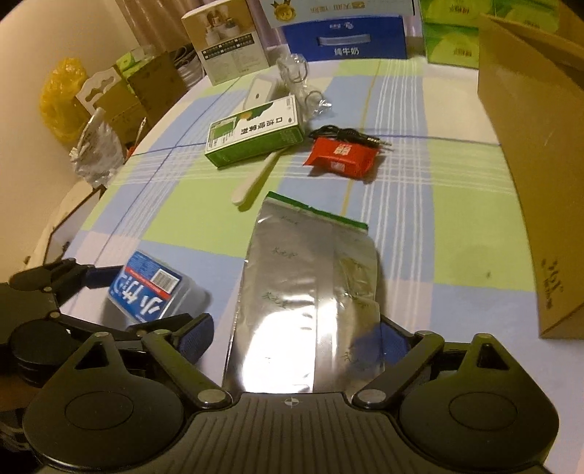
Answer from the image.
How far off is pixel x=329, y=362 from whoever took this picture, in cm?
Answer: The depth is 9.4 cm.
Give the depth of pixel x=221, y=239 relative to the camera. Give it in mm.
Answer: I'd estimate 244 mm.
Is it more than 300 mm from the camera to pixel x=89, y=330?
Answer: No.
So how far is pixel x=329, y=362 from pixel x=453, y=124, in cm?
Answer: The distance is about 29.7 cm.
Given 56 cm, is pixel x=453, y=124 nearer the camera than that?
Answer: Yes.
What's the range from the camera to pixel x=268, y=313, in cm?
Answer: Approximately 11.2 cm.
